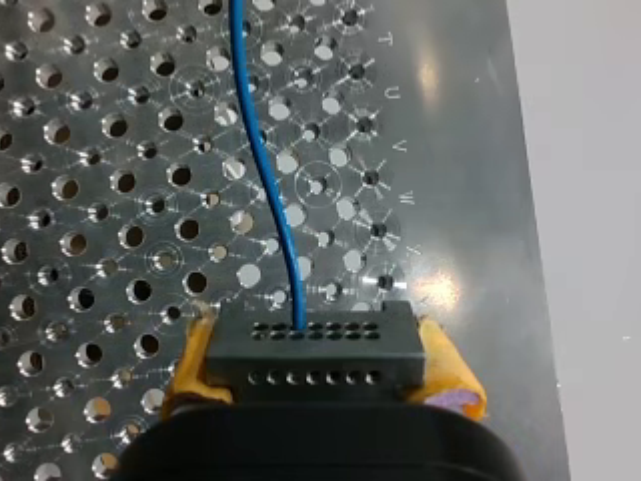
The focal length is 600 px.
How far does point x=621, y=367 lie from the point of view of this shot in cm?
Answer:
24.1
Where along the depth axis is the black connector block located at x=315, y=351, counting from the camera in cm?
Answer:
10.2
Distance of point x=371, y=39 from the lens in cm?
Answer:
23.0
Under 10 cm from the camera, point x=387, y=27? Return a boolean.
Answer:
False
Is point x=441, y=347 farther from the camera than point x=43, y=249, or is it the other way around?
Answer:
point x=43, y=249
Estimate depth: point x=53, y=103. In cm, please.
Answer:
21.4
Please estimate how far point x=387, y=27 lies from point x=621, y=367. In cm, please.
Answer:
16.1
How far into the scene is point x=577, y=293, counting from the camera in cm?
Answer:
23.9
